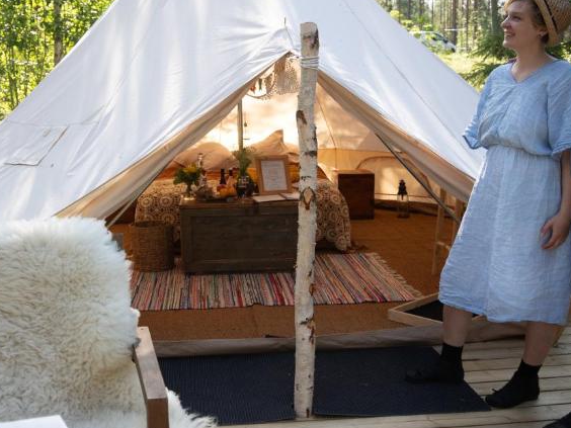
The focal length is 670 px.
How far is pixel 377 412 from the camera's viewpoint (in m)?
2.72

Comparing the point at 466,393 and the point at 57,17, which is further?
the point at 57,17

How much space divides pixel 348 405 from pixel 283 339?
584 mm

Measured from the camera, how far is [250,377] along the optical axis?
9.87 ft

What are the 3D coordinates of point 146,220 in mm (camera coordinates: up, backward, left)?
(-43, -4712, 998)

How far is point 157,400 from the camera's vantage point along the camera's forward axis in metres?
1.59

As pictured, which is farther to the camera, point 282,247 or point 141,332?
point 282,247

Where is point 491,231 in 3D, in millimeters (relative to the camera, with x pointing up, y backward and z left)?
(-67, -2678, -786)

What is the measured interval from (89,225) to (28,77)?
7.84 metres

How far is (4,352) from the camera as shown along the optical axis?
189 cm

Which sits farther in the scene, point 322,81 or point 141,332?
point 322,81

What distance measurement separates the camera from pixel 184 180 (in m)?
4.84

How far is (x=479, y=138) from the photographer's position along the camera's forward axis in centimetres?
270

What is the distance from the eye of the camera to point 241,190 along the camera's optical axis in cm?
478

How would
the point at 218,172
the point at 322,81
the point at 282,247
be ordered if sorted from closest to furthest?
1. the point at 322,81
2. the point at 282,247
3. the point at 218,172

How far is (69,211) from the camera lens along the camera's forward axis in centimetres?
286

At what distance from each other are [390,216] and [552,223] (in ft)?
13.2

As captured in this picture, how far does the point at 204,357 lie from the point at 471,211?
1.40 metres

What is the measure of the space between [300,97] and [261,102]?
372 centimetres

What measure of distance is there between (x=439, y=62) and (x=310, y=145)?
1.86 meters

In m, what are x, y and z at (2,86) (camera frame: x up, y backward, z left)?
(1.79, -9.03, 3.96)

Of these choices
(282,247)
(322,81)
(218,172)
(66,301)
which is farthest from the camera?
(218,172)

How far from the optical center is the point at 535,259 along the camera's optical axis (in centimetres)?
256
